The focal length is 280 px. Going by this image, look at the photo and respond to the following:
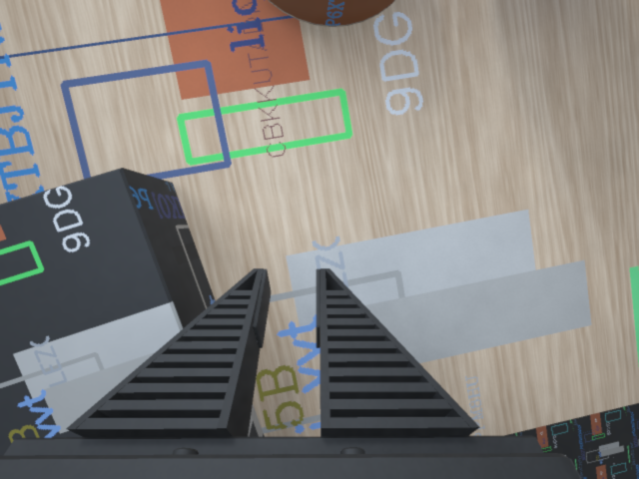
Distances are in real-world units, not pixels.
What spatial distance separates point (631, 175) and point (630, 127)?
0.080ft

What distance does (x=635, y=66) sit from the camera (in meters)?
0.14

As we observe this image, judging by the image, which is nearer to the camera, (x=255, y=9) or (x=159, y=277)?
(x=159, y=277)

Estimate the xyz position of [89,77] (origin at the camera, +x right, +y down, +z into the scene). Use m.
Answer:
(-0.102, -0.072, 0.123)

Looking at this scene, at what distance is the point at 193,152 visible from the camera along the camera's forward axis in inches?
5.06

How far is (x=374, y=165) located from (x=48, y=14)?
0.16 meters

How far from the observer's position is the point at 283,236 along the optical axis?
134 millimetres

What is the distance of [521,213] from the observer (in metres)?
0.14

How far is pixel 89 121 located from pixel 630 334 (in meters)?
0.29

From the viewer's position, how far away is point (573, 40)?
0.453ft

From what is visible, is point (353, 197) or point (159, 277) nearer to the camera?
point (159, 277)

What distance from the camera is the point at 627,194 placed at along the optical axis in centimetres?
14.6

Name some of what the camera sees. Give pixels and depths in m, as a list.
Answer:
- box (90, 295): 0.093 m

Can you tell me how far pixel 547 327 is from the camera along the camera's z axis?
14.8 cm

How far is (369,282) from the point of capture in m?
0.14

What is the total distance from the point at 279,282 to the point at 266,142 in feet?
0.22

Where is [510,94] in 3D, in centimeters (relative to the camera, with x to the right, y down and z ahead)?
(9.4, -7.2, 13.8)
